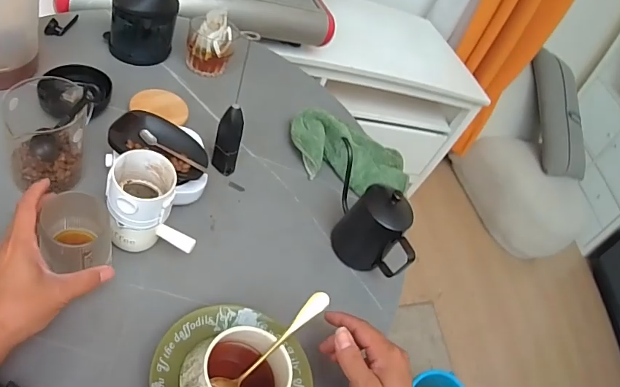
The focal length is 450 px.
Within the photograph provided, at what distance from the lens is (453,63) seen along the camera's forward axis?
1.431 metres

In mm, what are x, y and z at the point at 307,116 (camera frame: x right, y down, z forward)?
(-1, -116, 678)

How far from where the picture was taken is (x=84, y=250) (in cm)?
38.2

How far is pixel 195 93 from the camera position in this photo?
2.228 feet

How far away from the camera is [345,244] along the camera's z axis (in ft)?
1.887

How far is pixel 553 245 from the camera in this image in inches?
75.34

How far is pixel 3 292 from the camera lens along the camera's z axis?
303mm

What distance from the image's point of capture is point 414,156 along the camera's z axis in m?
1.517

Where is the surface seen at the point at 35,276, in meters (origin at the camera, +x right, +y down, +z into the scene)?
(-0.227, 0.070, 0.322)

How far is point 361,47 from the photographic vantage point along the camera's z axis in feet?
4.053

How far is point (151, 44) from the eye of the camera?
0.679 metres
